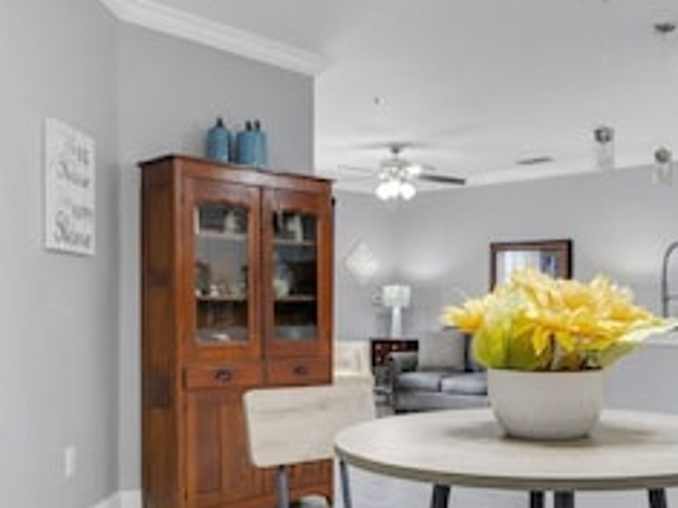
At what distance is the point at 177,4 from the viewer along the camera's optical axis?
168 inches

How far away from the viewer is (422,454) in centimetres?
117

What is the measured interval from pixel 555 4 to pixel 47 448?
300 cm

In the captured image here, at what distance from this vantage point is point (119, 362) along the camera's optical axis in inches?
164

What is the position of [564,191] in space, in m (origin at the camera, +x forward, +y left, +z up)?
(8.93, -2.51, 0.68)

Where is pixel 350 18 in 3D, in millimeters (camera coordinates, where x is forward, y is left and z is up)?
(4379, -96, 1182)

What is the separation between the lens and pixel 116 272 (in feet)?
13.8

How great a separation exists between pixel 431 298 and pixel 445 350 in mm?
1473

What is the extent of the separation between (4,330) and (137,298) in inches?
43.5

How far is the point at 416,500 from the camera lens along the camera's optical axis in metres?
4.59

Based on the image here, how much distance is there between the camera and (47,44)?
11.6 feet

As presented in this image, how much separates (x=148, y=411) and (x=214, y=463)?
0.41 metres

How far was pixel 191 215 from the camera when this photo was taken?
4.08 metres

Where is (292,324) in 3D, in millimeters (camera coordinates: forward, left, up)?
(4529, 215, -390)

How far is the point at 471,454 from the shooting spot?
114 cm

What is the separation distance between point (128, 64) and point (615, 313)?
3.50m

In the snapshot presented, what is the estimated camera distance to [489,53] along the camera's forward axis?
486cm

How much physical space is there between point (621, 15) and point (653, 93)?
1645 millimetres
